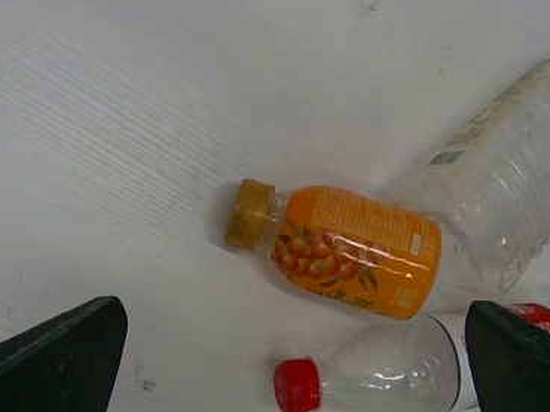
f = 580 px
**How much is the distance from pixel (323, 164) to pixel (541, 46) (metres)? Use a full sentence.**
The actual distance between pixel (323, 164) and pixel (541, 46) is close to 0.201 m.

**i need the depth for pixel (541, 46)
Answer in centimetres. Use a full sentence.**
Relative to the camera, pixel (541, 46) sits at a depth of 42.7 cm.

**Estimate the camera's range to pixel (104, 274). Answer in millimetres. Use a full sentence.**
The z-distance from the camera to pixel (104, 274) is 327 mm.

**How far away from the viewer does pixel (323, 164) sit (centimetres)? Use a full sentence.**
In camera coordinates, pixel (323, 164) has a depth of 36.9 cm.

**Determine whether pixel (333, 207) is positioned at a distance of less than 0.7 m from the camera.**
yes

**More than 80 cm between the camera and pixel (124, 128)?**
no

